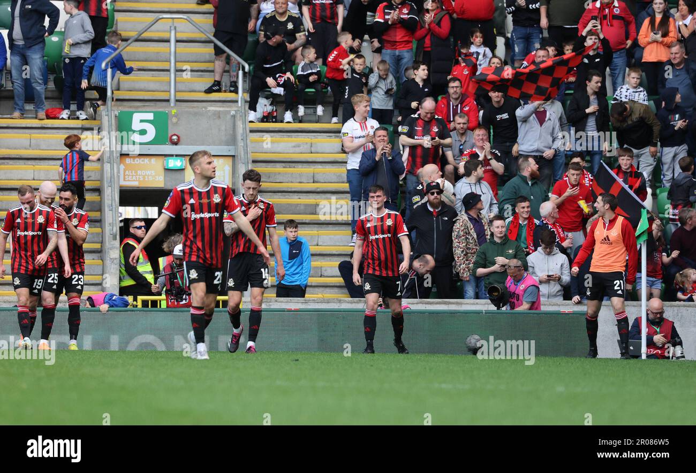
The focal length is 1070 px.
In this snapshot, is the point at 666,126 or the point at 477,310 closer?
the point at 477,310

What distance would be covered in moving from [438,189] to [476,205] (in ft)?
2.31

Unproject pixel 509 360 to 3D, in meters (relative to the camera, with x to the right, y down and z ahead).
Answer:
(1.90, 1.46, 12.57)

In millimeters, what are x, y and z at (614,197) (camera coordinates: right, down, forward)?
(3583, -522, 14383)

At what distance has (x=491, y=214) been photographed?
1750cm

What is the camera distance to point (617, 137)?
19.3 meters

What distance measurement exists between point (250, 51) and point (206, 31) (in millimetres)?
2270

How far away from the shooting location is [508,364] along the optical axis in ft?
38.7

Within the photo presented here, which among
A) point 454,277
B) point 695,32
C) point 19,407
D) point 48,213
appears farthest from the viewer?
point 695,32

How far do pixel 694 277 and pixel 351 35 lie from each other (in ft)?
25.9

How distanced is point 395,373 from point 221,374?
166 centimetres

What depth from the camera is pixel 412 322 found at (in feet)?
49.6

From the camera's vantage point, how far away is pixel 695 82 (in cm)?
1962

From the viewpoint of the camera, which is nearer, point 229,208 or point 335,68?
point 229,208

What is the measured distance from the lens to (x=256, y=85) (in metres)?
19.7

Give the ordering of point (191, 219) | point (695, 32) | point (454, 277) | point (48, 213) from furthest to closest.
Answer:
point (695, 32), point (454, 277), point (48, 213), point (191, 219)

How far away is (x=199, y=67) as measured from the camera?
70.1 ft

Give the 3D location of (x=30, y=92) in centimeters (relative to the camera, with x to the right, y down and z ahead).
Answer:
(-604, -274, 2031)

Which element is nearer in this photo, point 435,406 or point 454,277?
point 435,406

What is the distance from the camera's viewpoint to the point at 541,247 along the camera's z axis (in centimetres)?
1642

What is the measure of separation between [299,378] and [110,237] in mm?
8948

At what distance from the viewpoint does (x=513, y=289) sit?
51.6 feet

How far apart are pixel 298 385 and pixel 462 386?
4.48ft
